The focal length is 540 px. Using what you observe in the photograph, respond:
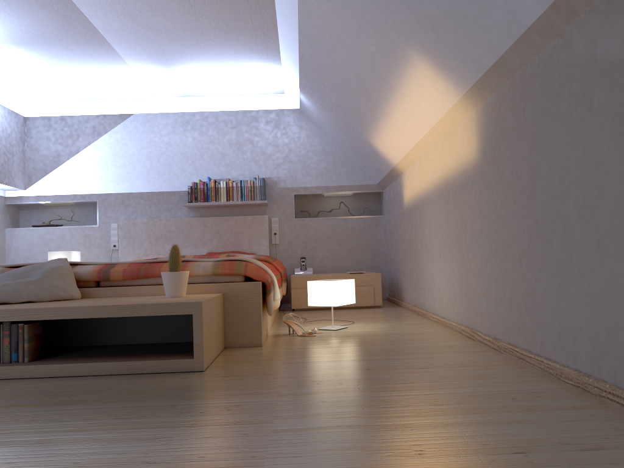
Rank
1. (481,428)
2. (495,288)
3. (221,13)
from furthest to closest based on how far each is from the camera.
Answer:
(221,13)
(495,288)
(481,428)

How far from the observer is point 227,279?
3160mm

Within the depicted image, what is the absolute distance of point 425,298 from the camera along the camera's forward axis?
13.8 feet

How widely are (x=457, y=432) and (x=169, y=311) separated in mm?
1401

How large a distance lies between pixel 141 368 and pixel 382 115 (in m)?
2.63

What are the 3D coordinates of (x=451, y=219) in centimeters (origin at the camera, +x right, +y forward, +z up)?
(88, 341, 9)

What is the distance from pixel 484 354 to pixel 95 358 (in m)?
1.80

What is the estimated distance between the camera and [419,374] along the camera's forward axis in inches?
84.6

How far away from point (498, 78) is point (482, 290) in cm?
109

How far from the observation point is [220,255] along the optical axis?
197 inches

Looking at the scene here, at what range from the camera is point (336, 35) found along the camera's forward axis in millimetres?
3566

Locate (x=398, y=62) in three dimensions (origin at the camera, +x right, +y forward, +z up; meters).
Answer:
(0.51, 3.15, 1.00)

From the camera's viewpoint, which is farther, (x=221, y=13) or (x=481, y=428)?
(x=221, y=13)

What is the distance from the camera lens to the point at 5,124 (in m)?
5.69

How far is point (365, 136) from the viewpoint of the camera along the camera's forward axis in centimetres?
494

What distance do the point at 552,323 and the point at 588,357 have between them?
0.27 meters

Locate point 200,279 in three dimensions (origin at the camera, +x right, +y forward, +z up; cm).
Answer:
(-65, 315, -26)

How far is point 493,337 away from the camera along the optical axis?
8.90 ft

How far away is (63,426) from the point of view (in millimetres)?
1617

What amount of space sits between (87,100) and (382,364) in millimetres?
5133

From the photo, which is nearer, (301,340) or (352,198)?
(301,340)

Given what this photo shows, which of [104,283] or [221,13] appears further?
[221,13]

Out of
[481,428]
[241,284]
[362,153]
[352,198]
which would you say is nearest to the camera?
[481,428]
